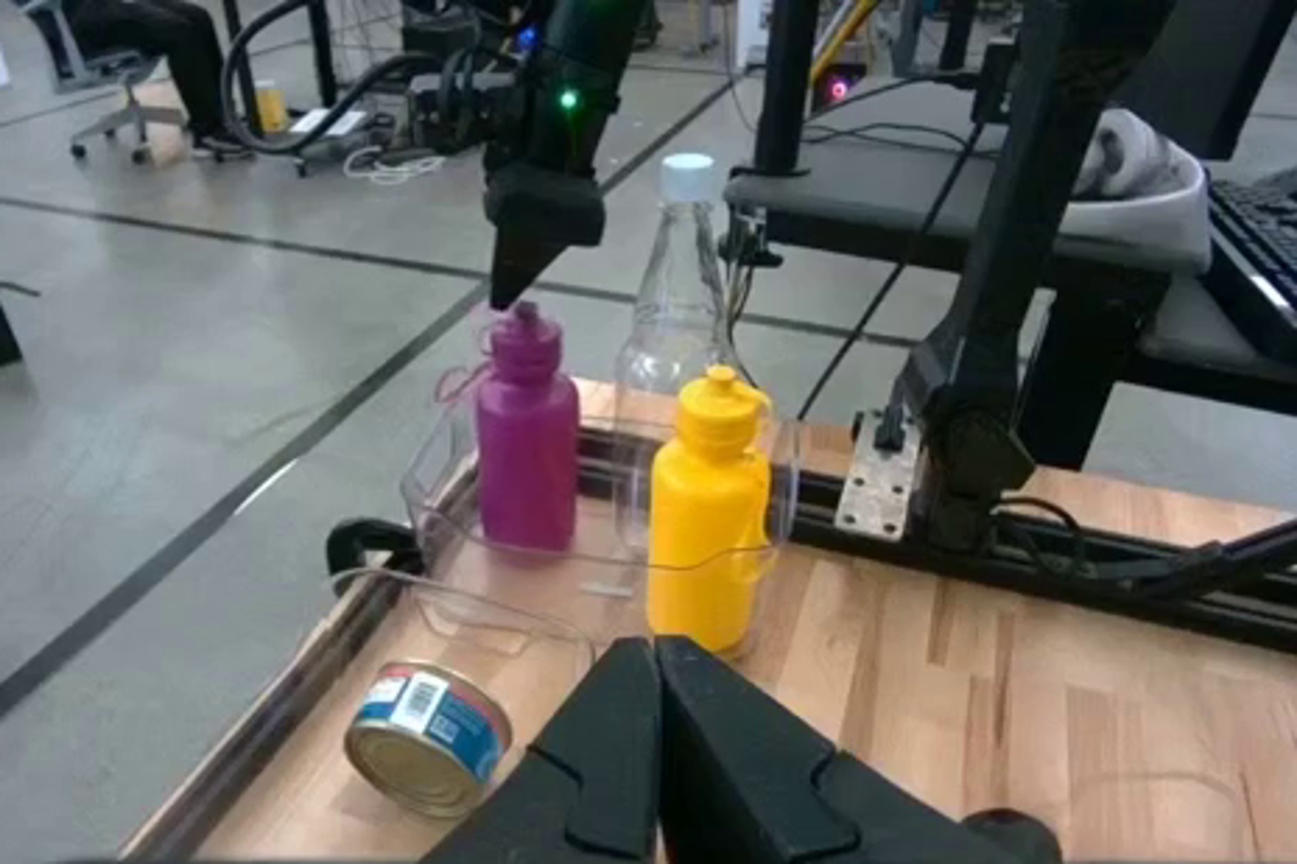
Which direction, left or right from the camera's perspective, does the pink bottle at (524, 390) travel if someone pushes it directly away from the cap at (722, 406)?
left
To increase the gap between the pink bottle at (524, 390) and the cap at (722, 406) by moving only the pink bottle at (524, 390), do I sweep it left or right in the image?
left
